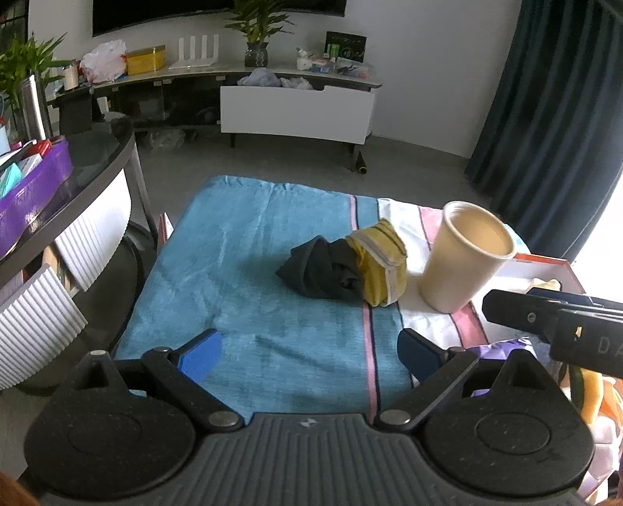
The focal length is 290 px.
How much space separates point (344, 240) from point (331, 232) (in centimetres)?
6.6

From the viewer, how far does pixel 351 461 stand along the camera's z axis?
0.152 feet

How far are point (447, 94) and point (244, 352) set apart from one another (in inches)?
58.06

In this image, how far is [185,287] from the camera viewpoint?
10.07 inches

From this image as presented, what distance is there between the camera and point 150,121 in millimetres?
1016

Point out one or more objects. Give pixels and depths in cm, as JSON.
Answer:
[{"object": "yellow striped cloth", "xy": [380, 267], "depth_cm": 25.2}, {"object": "beige paper cup", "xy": [463, 257], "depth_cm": 22.3}, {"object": "dark rolled cloth", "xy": [319, 273], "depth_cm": 25.9}, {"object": "blue striped towel", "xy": [241, 249], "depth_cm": 30.1}]

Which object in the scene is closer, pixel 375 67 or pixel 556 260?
pixel 556 260

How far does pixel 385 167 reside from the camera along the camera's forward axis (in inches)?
47.98

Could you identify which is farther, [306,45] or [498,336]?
[306,45]

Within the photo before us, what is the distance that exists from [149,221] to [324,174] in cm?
71.3

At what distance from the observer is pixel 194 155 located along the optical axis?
111.8cm

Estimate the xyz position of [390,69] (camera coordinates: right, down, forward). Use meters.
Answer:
(0.369, -0.906, 1.071)

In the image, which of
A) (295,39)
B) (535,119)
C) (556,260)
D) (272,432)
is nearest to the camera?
(272,432)

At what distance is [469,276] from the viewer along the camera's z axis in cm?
23.0

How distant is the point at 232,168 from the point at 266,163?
0.139 m

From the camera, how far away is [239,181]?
1.257 feet

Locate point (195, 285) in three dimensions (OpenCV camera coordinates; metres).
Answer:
(-0.108, 0.017, 0.259)

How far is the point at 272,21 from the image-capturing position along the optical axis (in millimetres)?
805
